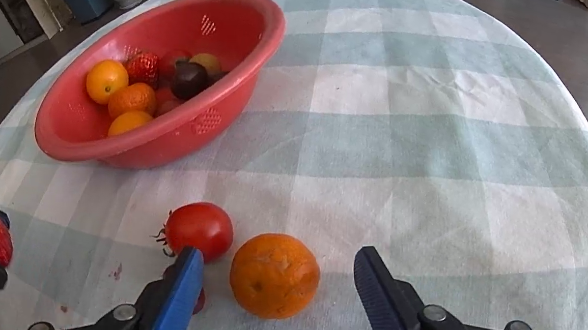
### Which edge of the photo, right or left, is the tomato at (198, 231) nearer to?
Left.

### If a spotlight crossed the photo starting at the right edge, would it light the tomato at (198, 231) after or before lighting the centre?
After.

